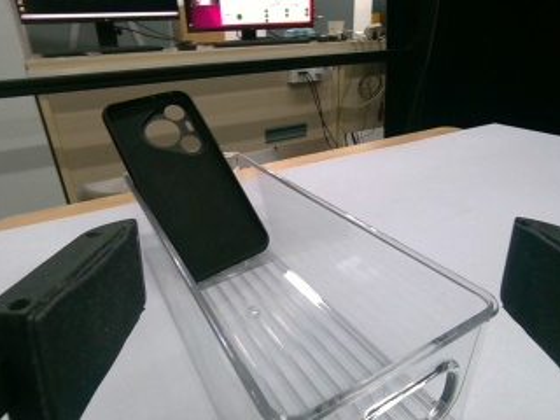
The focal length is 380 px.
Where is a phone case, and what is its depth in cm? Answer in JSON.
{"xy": [186, 182], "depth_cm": 31.1}
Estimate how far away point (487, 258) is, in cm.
30.5
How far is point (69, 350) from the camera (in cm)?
6.3
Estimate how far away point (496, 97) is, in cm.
139.5
